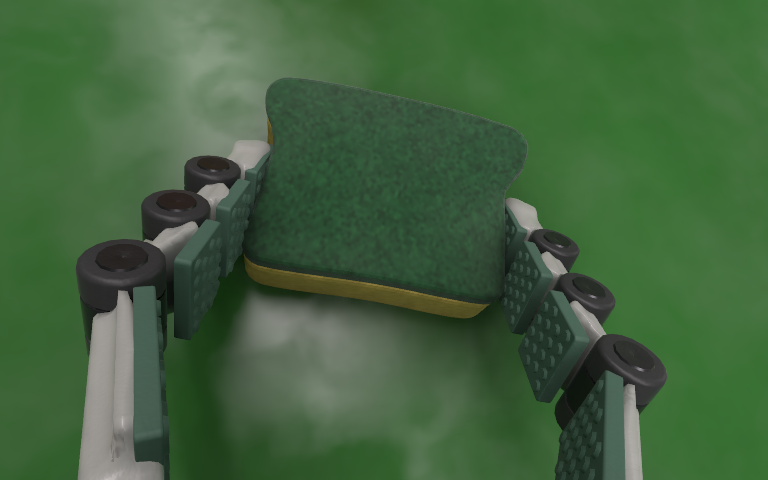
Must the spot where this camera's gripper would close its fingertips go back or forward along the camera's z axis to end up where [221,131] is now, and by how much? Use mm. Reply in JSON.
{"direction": "forward", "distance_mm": 24}

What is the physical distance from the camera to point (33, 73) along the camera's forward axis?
6.61 inches

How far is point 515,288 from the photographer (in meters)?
0.134

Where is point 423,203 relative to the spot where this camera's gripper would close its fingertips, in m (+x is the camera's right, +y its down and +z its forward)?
(0.013, -0.004, -0.007)

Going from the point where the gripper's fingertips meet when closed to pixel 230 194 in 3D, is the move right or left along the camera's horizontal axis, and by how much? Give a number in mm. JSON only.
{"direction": "left", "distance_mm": 40}

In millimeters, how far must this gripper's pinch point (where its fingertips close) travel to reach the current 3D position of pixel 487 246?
35

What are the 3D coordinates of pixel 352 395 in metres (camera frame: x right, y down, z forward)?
(-0.011, 0.052, 0.151)

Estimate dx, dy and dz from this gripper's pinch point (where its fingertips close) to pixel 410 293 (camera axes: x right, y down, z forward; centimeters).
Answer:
(0.8, 2.4, -0.7)

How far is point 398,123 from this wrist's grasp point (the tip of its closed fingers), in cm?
3.2

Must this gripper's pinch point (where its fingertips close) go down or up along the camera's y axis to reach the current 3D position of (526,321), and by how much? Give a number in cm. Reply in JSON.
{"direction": "down", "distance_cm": 3.0}

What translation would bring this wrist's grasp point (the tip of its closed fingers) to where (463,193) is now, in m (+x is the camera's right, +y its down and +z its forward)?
(0.026, -0.008, -0.003)

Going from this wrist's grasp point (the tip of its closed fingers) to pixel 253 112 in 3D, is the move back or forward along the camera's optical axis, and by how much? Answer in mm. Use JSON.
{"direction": "forward", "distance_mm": 29}

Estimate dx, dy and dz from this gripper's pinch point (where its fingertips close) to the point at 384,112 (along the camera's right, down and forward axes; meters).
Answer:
(0.000, -0.035, 0.002)

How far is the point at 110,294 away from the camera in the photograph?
0.264 feet

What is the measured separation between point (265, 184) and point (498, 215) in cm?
7.5

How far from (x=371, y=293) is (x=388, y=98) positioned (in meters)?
0.066

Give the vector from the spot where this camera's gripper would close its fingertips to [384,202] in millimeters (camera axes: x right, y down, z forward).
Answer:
(0, -4, -10)

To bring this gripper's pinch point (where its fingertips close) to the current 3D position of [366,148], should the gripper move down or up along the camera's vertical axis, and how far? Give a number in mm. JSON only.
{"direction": "up", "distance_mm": 22}

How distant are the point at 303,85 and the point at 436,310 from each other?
0.289ft

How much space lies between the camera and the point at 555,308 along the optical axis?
10.9 cm
